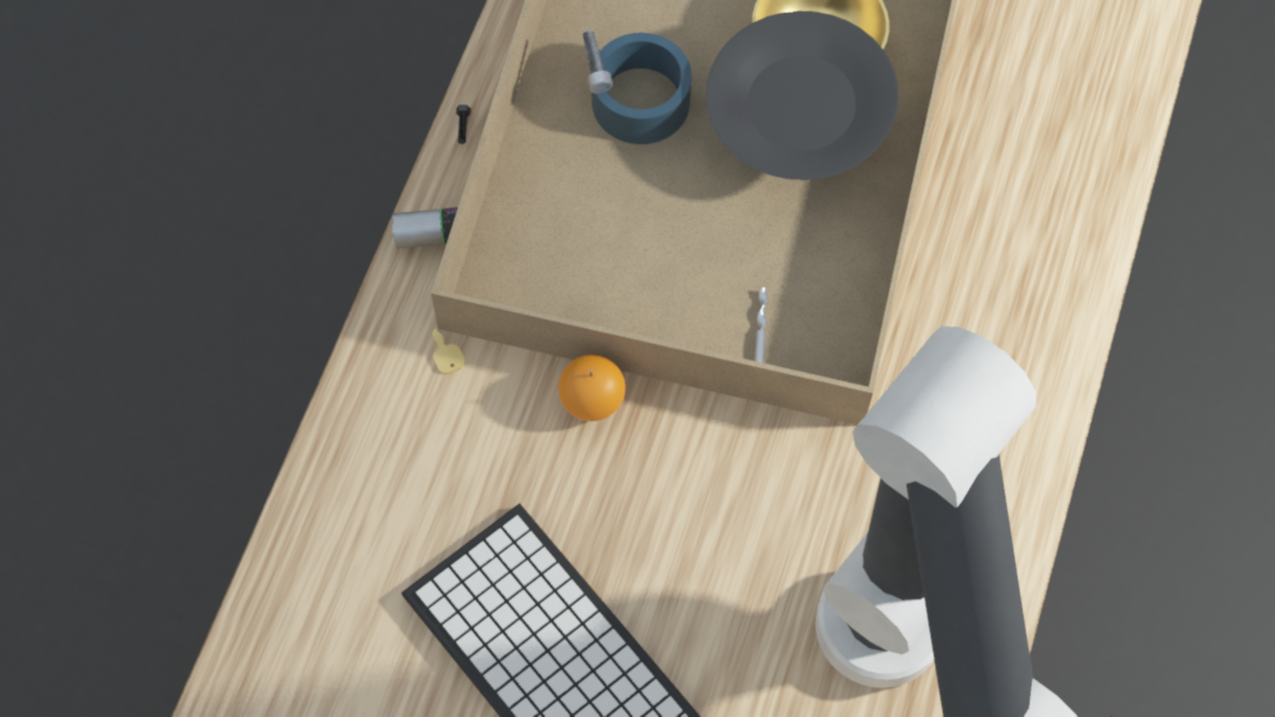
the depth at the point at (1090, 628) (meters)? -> 2.43 meters.
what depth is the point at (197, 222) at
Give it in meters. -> It's about 2.65 meters away.
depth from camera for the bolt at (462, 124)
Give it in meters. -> I'd say 1.92 meters.
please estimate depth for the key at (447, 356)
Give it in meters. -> Roughly 1.82 meters.
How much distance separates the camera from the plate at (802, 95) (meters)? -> It's about 1.88 meters away.
